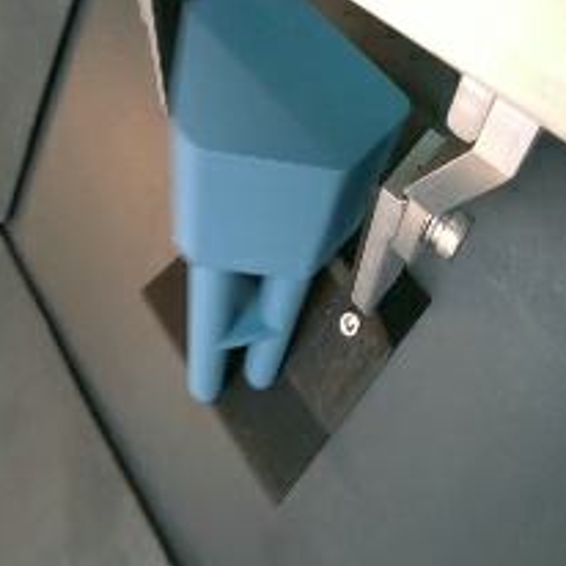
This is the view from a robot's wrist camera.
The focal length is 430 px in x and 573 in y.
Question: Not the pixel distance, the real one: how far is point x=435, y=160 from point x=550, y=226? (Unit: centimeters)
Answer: ~11.4 cm

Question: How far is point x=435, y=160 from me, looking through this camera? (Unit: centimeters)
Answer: ~10.3 cm

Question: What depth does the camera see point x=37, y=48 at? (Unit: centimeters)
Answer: ~30.6 cm

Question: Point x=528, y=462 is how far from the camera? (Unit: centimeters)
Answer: ~20.2 cm

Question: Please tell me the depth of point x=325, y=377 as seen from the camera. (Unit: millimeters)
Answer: ~236 mm

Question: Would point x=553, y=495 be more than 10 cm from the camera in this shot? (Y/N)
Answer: Y

